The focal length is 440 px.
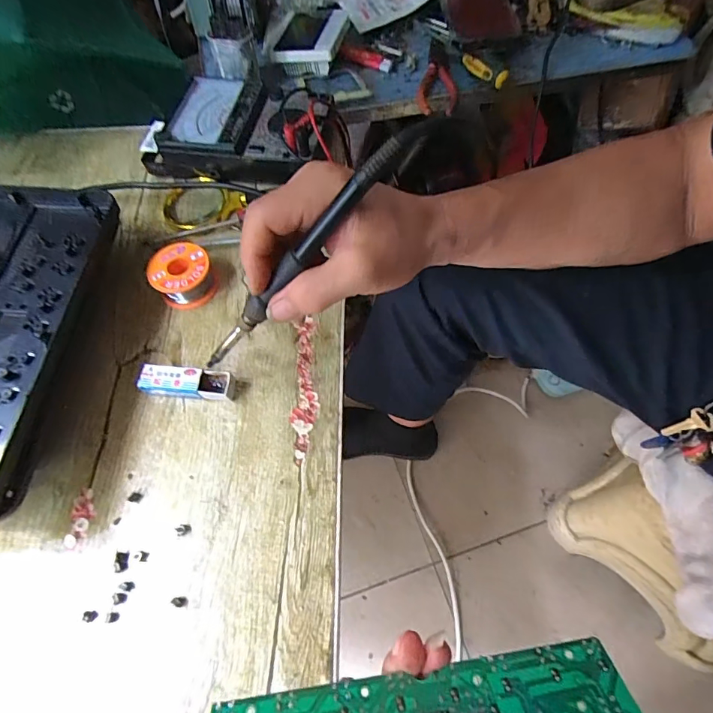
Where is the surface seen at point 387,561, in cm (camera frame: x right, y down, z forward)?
(5.2, 34.1, 72.4)

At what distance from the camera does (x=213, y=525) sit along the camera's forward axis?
0.315 metres

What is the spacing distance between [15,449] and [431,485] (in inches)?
24.58

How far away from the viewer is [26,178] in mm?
492

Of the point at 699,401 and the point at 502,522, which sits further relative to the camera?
the point at 502,522

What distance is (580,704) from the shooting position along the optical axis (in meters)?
0.219

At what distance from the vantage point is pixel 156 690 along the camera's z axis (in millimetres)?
273

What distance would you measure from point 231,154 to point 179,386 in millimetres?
246

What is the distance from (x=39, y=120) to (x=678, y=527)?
874 millimetres

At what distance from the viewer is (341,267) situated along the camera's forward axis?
0.253m

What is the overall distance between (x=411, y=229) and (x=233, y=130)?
279 millimetres

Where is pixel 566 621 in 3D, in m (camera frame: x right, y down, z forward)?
(0.329, 0.415, 0.683)

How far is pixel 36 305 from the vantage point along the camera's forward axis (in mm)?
346

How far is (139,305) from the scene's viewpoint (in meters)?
0.396

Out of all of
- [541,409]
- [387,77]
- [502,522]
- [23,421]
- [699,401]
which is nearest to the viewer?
[23,421]

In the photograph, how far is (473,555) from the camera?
0.721 m

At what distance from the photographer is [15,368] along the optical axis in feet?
1.050

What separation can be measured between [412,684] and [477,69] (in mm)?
624

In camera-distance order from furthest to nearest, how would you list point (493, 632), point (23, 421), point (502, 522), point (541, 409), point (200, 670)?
point (541, 409) → point (502, 522) → point (493, 632) → point (23, 421) → point (200, 670)

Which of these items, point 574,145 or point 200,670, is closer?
point 200,670

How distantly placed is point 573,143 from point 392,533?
2.775 feet

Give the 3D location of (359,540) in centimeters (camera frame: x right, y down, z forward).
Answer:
(0.4, 31.0, 73.7)

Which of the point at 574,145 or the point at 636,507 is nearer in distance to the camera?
the point at 636,507
